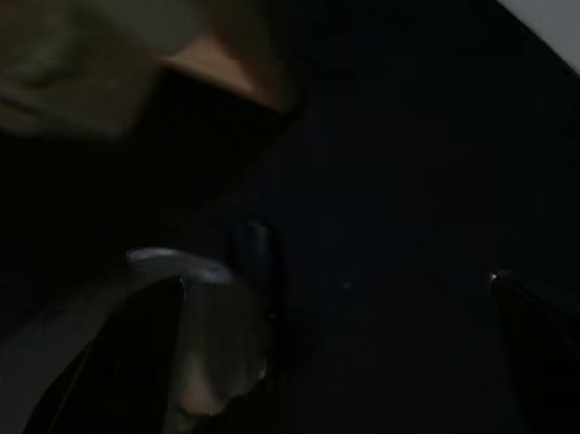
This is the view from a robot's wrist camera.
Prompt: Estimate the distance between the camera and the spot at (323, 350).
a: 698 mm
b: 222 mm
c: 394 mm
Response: a: 698 mm

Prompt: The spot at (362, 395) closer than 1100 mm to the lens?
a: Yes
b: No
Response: a: Yes

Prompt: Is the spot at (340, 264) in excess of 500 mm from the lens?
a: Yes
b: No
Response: a: Yes

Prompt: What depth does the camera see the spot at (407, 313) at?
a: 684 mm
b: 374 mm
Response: a: 684 mm

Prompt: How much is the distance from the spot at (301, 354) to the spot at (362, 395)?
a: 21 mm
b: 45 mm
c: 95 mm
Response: c: 95 mm

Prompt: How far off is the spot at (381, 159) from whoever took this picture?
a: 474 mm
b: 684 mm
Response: b: 684 mm

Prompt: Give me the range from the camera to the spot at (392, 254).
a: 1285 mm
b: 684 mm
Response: b: 684 mm

